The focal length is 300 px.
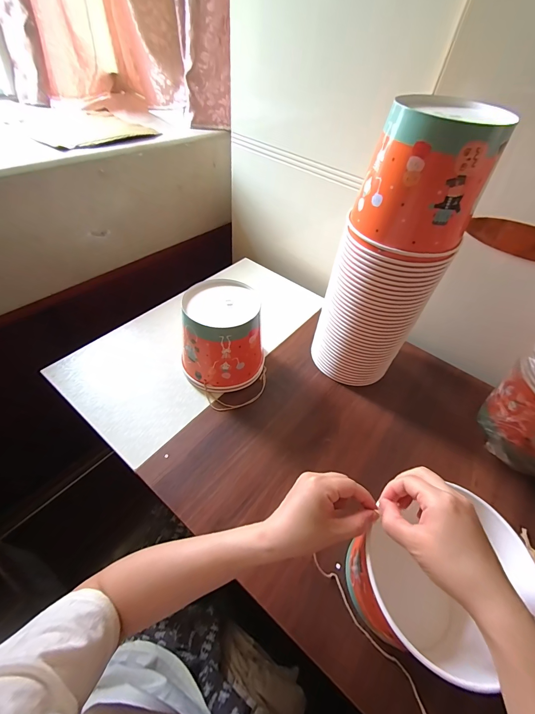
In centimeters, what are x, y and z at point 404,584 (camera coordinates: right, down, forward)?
(17.7, 29.5, 38.4)

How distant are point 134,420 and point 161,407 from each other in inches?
1.88

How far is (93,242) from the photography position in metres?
0.816

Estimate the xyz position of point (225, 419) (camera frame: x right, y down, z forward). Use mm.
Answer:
(-73, 110, 521)

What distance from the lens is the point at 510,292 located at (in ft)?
2.323

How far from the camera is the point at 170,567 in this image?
30.7 cm

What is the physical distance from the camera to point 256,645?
0.550m

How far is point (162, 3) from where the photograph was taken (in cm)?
88.8

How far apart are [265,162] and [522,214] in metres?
0.667

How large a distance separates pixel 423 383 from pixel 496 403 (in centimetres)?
12.1

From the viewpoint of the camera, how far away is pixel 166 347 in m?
0.631

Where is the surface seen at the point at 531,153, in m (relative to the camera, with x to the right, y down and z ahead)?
(0.626, -0.481, 0.704)

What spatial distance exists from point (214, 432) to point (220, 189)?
2.888 ft

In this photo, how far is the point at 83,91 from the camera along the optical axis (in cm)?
108.0

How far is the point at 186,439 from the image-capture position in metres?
0.495

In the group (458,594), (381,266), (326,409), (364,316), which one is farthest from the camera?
(326,409)

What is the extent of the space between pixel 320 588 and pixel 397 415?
0.321m

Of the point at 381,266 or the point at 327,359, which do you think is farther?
the point at 327,359

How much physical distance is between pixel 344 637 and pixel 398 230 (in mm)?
495

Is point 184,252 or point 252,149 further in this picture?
point 184,252

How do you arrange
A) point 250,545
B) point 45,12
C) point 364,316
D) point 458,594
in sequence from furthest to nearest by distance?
1. point 45,12
2. point 364,316
3. point 250,545
4. point 458,594

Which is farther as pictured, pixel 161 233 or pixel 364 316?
pixel 161 233

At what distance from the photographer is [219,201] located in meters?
1.049
